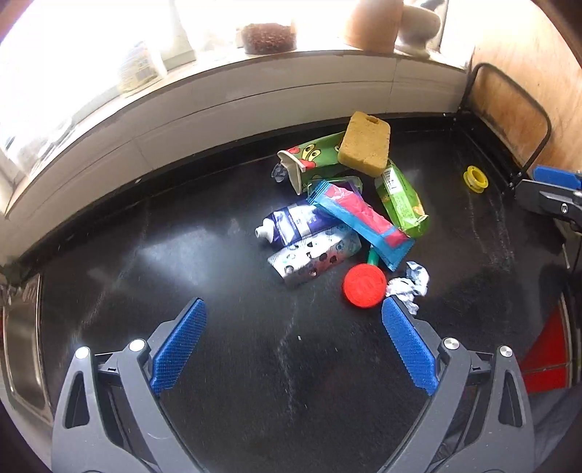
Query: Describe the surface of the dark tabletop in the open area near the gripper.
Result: It is smooth and glossy, with pale scuffs and bright reflections.
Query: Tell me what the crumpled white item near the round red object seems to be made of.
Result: It seems to be made of paper.
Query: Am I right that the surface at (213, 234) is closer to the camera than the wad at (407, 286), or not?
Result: No.
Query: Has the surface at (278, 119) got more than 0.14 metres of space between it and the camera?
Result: Yes.
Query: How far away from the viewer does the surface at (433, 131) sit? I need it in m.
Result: 0.400 metres.
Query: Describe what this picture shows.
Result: A gripper with blue-padded tips reaches over a dark, shiny table holding a cluster of small boxes and other colorful items, with a yellow ring off to the right and a pale curved panel behind.
